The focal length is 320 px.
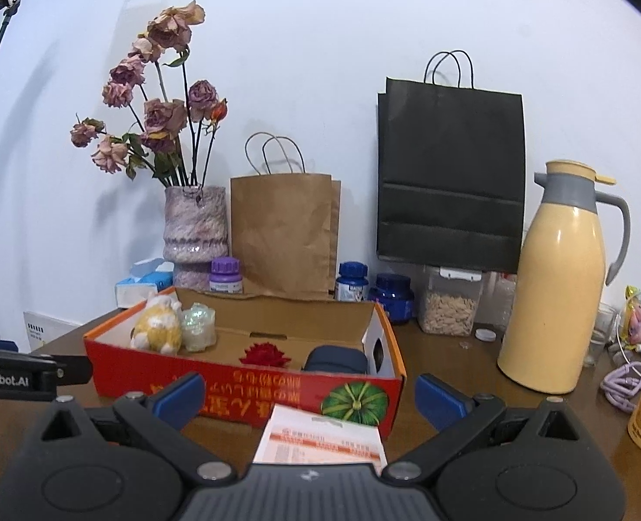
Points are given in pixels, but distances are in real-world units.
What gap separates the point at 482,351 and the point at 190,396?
494mm

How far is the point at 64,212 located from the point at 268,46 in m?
0.74

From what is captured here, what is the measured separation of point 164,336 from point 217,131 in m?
0.51

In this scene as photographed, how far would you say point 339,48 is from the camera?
1.894 ft

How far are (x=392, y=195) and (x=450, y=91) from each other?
22.5 centimetres

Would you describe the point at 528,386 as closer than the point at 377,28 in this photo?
Yes

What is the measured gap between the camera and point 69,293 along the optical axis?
785 mm

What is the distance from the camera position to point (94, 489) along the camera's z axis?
0.117 feet

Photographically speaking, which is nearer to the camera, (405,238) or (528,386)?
(528,386)

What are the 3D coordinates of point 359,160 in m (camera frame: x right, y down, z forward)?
(0.077, -0.197, 0.614)

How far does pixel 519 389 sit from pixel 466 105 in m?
0.45

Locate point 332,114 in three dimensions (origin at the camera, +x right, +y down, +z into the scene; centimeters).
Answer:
(2.6, -29.7, 60.6)

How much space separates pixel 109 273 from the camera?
2.449 ft

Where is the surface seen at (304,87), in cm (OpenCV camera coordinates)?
(-2.9, -36.2, 60.4)

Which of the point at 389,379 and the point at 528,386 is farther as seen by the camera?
the point at 528,386

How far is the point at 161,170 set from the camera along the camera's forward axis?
0.55m

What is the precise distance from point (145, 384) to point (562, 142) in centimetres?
84.6

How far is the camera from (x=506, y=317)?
60.4 cm

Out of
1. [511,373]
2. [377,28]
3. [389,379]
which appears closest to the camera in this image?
[389,379]

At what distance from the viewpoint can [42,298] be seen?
32.06 inches

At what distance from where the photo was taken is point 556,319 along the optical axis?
1.067 feet

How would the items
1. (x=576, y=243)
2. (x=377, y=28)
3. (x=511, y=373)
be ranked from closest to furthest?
(x=576, y=243)
(x=511, y=373)
(x=377, y=28)

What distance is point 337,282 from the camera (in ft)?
1.96
